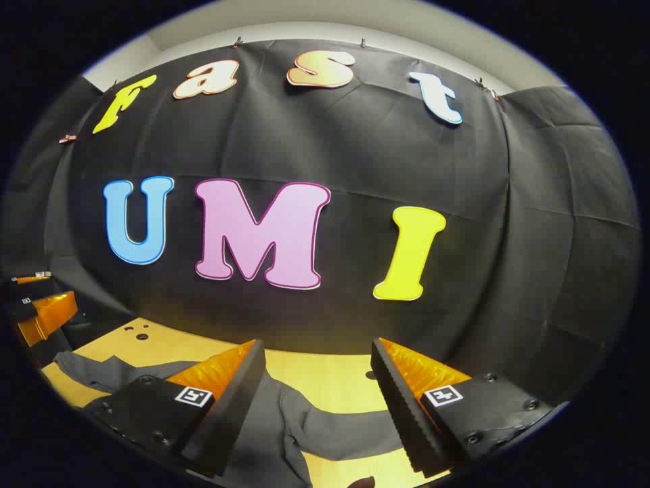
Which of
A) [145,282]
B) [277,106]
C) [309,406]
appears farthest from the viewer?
[145,282]

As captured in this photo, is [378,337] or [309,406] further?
[378,337]

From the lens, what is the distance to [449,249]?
1.954ft

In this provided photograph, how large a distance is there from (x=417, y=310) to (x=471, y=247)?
0.970 ft

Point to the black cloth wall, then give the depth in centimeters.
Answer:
[490,237], 60.5 centimeters

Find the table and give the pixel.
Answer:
[327,376]

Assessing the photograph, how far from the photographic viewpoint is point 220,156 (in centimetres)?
48.4

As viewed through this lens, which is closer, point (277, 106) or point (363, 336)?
point (277, 106)

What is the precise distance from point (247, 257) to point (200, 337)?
0.46 m

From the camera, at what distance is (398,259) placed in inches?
22.90

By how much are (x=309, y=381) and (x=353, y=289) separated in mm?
348

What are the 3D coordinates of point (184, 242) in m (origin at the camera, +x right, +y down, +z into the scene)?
(-0.390, -0.006, 0.516)

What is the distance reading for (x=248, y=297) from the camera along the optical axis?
57.8cm

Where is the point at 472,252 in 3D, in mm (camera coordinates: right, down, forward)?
(492, 28, 607)

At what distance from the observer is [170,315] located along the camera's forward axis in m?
0.59

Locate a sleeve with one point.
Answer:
(313, 423)

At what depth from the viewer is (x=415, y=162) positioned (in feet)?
1.77

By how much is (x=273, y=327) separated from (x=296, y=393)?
9.81 inches

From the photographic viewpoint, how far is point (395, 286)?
60.0 cm

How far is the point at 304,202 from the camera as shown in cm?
52.3
